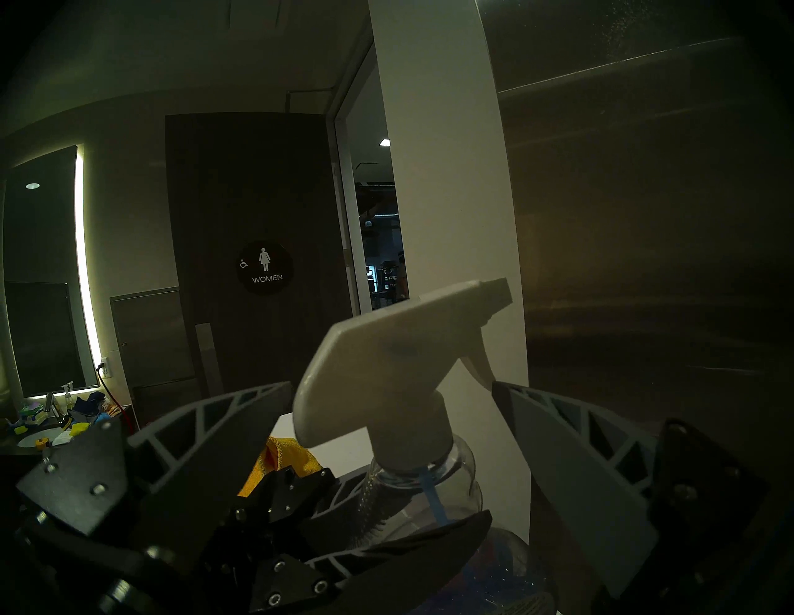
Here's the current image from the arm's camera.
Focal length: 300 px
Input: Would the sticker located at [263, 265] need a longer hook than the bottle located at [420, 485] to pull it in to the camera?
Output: Yes
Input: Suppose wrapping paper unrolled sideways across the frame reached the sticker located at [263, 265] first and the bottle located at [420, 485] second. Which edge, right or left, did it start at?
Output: Left
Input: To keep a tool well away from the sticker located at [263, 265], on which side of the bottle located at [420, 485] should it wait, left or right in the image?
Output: Right
